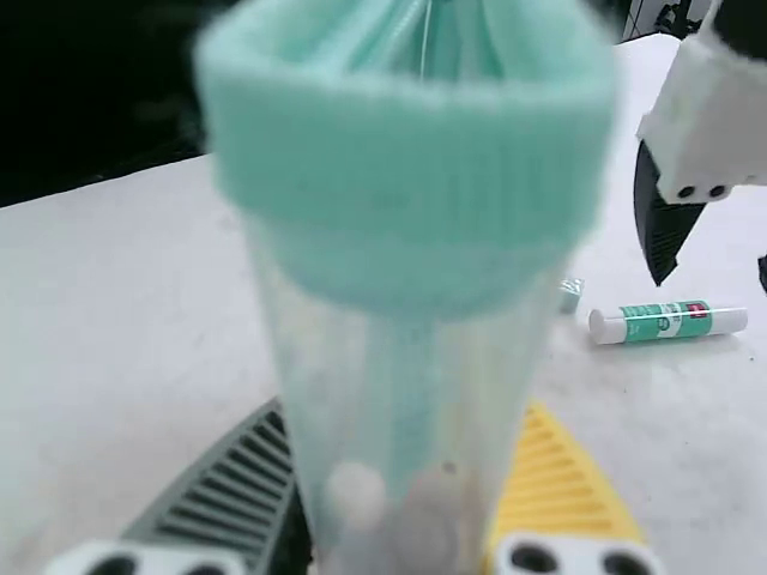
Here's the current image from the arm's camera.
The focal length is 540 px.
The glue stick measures 1.8 centimetres across.
